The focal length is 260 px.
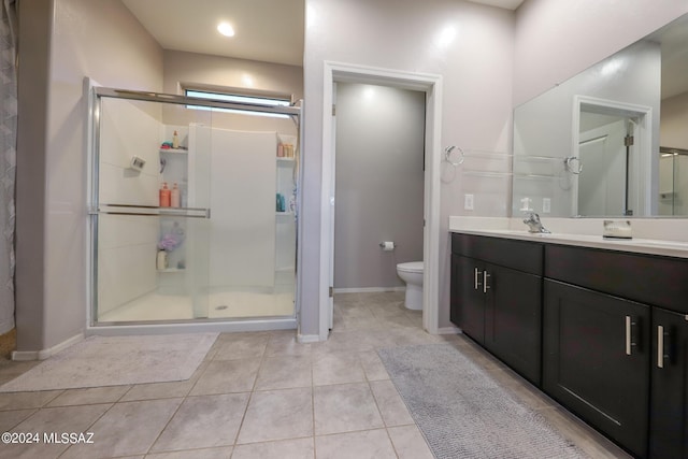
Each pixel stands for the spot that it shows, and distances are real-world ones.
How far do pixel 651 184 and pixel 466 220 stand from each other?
3.10 ft

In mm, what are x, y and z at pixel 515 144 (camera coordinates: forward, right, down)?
(2047, 1359, -673)

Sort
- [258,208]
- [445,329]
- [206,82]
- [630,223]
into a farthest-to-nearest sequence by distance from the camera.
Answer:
[206,82]
[258,208]
[445,329]
[630,223]

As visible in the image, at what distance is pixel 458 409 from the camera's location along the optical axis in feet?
3.91

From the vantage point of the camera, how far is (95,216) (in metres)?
1.92

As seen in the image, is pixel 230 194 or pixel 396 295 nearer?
pixel 230 194

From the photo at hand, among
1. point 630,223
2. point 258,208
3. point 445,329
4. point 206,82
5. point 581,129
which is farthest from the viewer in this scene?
point 206,82

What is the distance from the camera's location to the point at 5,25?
1.47 metres

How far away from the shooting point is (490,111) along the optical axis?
80.8 inches

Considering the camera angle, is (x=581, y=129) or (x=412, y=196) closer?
(x=581, y=129)

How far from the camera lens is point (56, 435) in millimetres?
1014

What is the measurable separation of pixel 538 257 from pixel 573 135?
1.00 metres

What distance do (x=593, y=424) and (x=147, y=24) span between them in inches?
166

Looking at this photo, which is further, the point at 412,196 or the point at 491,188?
the point at 412,196

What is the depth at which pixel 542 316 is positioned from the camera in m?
1.24

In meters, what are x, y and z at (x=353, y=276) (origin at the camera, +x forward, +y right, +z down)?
(3.14, 0.11, 0.58)

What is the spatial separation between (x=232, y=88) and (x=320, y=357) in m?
3.02

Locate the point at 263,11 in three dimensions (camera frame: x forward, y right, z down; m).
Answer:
(2.28, -0.71, -1.92)

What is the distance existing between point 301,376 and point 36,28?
2566mm

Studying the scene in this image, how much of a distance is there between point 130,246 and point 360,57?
8.04 feet

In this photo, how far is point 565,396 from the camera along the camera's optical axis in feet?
3.70

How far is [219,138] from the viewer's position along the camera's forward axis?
7.65 feet

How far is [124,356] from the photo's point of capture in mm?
1622
